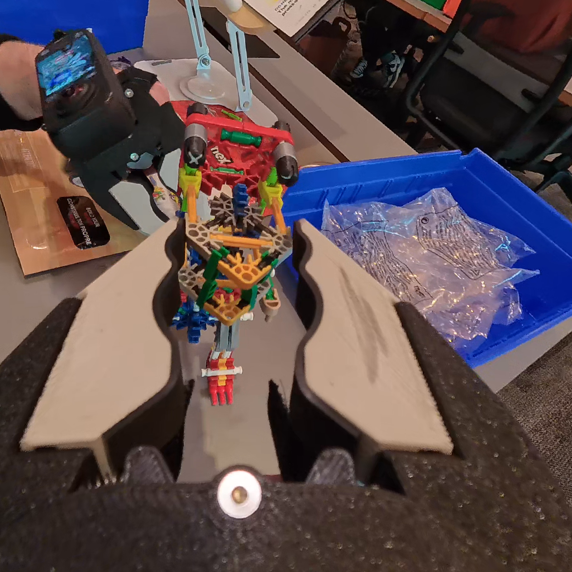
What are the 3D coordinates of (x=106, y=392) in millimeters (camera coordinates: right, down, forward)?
(-35, 20, 68)

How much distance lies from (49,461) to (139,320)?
3.4 cm

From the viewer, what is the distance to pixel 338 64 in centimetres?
269.5

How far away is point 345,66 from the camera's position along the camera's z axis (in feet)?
8.92

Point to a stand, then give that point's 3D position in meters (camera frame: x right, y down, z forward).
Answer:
(247, 18), at (-0.045, -0.297, 0.378)

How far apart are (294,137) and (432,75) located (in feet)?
3.86

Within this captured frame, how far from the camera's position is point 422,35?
1.88 meters

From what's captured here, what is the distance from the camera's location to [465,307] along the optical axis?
371 mm

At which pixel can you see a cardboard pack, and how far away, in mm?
(29,185), 329 mm

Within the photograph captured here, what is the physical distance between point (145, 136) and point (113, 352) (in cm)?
22.9

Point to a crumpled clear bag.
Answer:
[419, 250]

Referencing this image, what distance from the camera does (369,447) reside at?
0.07 metres

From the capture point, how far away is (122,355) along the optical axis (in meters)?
0.07

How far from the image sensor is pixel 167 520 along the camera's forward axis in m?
0.05

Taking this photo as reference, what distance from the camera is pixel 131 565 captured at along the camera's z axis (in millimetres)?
45

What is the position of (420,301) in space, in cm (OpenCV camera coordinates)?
(12.0, 1.1, 36.0)

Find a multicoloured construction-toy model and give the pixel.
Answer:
[233, 250]

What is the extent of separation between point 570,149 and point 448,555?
230.5cm
